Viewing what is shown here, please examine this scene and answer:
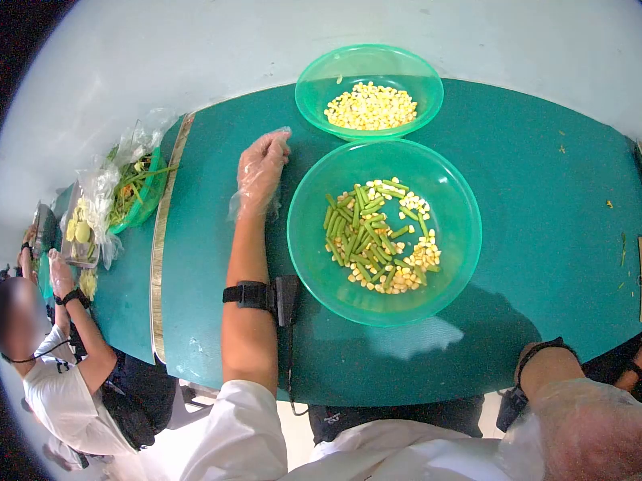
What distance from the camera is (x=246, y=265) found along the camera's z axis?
1.065ft

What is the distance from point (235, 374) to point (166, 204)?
1.261ft

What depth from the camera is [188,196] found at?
0.446 m

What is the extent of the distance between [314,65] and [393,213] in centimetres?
29.8

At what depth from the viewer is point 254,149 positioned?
0.344 meters

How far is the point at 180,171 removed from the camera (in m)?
0.473

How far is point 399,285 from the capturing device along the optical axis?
0.322 m

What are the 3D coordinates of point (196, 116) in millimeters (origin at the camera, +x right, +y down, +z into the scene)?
(-323, -311, 506)

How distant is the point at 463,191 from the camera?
0.269m

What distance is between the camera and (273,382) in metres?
0.287

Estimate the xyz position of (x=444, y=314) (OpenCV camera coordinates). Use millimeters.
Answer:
(172, 105, 303)

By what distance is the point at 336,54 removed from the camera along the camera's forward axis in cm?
37.7

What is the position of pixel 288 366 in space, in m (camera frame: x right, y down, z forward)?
(-0.052, 0.179, 0.320)

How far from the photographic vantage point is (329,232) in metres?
0.350

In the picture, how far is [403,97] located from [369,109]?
0.073 meters
